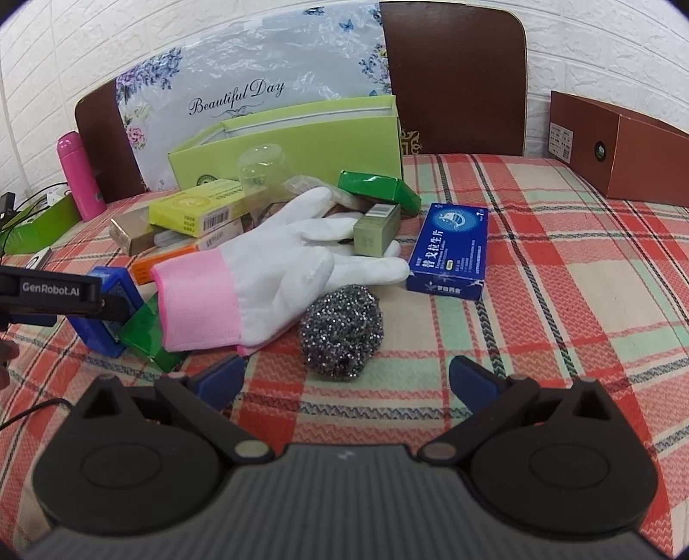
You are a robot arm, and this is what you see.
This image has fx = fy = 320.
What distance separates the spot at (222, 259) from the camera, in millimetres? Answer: 221
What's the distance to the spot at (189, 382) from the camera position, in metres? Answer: 0.090
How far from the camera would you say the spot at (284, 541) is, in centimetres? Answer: 3.4
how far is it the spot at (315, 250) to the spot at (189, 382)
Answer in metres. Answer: 0.107
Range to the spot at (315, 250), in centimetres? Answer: 18.0
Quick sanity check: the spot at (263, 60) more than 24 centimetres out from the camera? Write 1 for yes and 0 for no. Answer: 1
